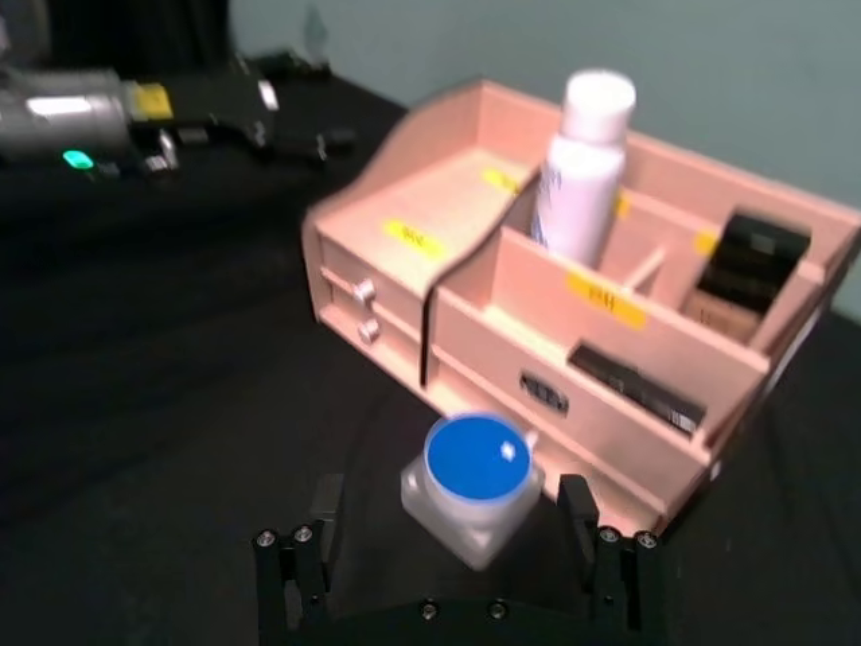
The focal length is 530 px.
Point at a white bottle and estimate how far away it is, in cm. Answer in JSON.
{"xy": [580, 170], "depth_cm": 27.8}
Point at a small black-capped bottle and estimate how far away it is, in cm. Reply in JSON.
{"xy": [748, 268], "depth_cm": 26.0}
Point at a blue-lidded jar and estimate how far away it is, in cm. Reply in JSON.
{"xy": [472, 485], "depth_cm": 25.4}
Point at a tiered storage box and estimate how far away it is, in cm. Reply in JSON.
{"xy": [404, 202], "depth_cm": 38.2}
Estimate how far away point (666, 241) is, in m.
0.314
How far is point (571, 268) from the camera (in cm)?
29.8
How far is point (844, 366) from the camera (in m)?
0.389
